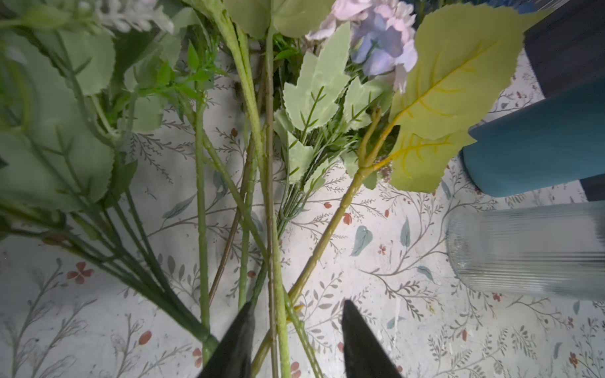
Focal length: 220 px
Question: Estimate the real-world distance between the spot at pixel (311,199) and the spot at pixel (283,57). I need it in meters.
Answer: 0.115 meters.

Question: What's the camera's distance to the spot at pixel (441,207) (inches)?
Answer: 11.2 inches.

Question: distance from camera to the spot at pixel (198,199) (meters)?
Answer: 0.144 meters.

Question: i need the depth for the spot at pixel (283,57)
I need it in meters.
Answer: 0.162 meters.

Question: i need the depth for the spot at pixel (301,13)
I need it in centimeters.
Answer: 12.8 centimeters.

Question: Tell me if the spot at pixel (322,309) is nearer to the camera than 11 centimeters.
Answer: No.

